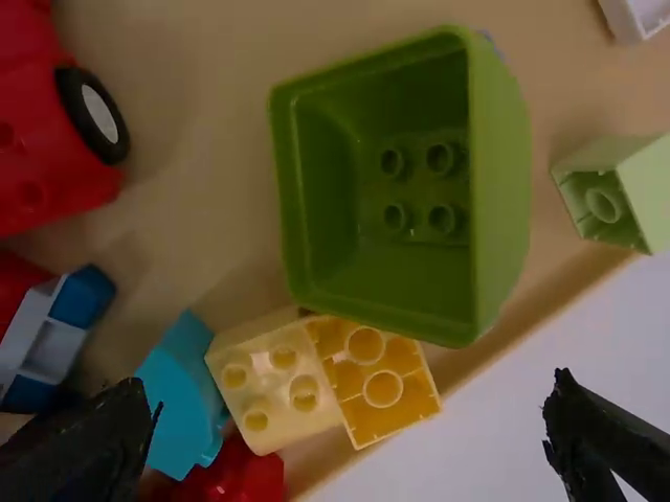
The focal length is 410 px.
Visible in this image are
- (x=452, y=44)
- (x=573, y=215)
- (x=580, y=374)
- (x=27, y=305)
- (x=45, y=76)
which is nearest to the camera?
(x=452, y=44)

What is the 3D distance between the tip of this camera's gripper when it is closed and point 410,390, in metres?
0.048

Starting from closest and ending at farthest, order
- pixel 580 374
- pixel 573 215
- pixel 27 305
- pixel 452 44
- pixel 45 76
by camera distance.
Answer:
pixel 452 44, pixel 45 76, pixel 27 305, pixel 573 215, pixel 580 374

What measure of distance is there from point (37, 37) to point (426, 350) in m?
0.151

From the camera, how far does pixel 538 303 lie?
0.154m

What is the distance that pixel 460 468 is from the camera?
0.170m

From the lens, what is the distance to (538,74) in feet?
0.460

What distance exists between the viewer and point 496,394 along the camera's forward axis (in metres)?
0.165

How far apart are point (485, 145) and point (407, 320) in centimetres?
4.4

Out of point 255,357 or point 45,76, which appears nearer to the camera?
point 45,76

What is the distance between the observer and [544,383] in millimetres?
167

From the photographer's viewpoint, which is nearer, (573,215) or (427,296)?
(427,296)

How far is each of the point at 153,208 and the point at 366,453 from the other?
0.381 feet

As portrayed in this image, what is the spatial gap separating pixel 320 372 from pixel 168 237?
68mm

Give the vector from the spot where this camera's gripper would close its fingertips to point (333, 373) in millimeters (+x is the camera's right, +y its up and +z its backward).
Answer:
(-4, -5, -39)

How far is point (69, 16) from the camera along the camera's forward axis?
0.122 metres

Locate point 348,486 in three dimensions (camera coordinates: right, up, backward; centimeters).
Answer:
(0.2, -9.5, -16.5)

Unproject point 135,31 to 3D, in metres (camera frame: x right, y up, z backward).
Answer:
(-0.064, 0.069, -0.124)

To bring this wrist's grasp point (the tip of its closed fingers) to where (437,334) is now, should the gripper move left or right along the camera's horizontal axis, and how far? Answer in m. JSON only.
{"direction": "right", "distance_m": 0.021}

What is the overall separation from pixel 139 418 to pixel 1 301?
2.66 inches

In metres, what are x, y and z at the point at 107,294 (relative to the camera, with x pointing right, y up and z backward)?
(-0.078, -0.013, -0.134)

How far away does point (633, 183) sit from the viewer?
0.398ft

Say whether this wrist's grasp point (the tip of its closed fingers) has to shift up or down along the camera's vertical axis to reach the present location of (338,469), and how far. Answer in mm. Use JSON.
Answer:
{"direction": "down", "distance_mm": 45}

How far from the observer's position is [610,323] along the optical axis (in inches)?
6.52

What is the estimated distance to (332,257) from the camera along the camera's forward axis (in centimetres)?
13.7
